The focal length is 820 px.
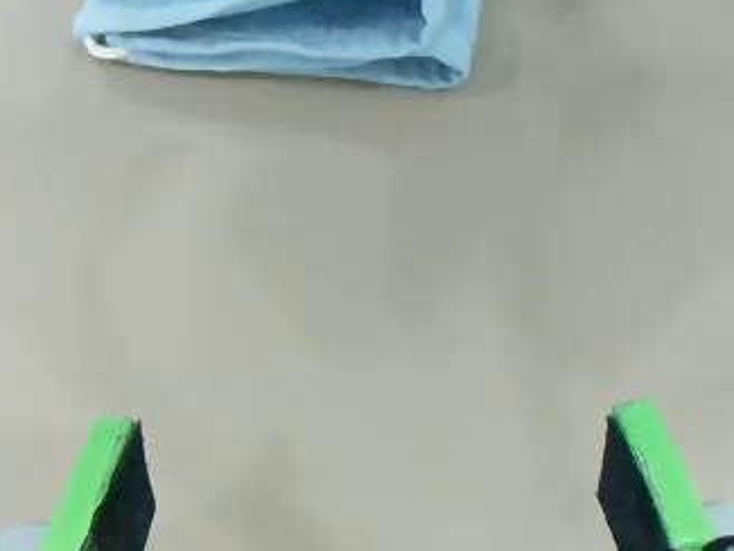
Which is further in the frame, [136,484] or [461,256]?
[461,256]

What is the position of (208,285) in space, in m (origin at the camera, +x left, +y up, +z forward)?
(0.066, -0.005, 0.336)

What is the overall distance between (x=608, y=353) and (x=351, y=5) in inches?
7.57

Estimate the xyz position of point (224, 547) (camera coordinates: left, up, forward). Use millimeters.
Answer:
(55, -106, 304)

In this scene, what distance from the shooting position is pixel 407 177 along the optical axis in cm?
35.0

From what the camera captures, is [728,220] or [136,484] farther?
[728,220]

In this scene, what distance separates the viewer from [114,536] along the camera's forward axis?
115mm

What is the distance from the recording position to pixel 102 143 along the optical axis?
35.8 cm

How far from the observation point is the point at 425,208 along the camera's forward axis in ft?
1.134

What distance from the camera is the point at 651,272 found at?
1.101ft

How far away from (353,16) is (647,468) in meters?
0.291

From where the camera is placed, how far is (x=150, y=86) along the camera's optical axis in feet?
1.205

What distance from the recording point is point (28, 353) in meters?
0.328

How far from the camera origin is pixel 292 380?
32.4 cm

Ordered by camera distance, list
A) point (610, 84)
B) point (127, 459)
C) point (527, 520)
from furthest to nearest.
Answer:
point (610, 84), point (527, 520), point (127, 459)

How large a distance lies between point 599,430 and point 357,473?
0.097 m

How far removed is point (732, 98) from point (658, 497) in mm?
310

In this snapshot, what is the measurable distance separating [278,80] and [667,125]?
18.1 centimetres

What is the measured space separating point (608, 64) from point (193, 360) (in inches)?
9.12

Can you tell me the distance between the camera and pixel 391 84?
36.2 centimetres

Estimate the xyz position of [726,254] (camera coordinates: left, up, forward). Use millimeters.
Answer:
(-158, 7, 337)

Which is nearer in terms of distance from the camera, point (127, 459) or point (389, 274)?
point (127, 459)

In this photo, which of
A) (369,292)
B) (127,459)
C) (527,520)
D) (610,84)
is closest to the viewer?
(127,459)
